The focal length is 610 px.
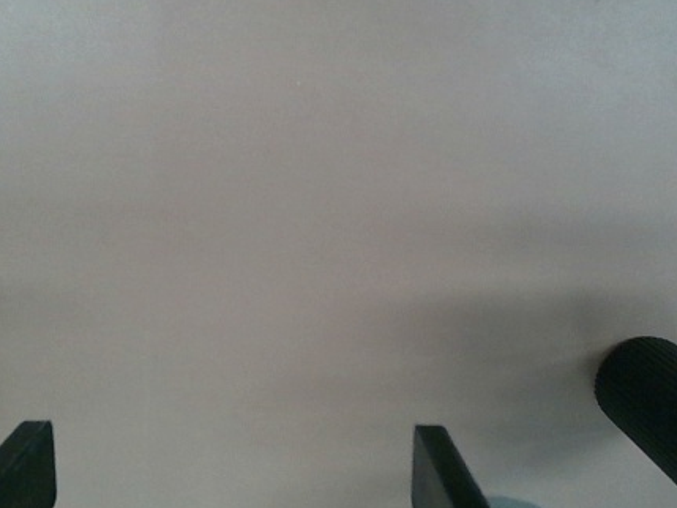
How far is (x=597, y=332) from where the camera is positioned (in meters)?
0.613

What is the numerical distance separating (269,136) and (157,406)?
0.285 meters

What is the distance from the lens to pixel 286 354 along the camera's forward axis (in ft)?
1.935

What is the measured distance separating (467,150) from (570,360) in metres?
0.232

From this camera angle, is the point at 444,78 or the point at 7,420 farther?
the point at 7,420

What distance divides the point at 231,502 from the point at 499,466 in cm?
27.3

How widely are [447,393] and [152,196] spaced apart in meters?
0.340

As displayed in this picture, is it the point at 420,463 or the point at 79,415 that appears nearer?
the point at 420,463

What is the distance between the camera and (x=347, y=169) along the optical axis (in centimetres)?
54.8

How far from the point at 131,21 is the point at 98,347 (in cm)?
30.3

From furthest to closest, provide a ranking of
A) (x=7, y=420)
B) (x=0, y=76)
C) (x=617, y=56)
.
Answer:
(x=7, y=420) > (x=617, y=56) > (x=0, y=76)

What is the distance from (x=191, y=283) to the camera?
0.562 meters

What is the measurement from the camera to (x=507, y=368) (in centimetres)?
61.4

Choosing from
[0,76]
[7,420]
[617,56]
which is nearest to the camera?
[0,76]

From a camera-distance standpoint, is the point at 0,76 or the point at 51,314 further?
the point at 51,314

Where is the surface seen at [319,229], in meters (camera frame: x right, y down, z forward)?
(-0.018, -0.023, 0.560)

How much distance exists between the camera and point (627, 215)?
1.913ft

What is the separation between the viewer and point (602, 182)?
573 millimetres

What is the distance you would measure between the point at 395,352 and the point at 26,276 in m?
0.356

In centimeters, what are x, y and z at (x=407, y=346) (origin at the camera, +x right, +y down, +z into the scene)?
(6.5, 8.7, 59.9)

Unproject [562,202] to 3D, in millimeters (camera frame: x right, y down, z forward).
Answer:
(203, -48, 575)

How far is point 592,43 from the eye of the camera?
0.538 metres

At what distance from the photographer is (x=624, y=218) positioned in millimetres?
584
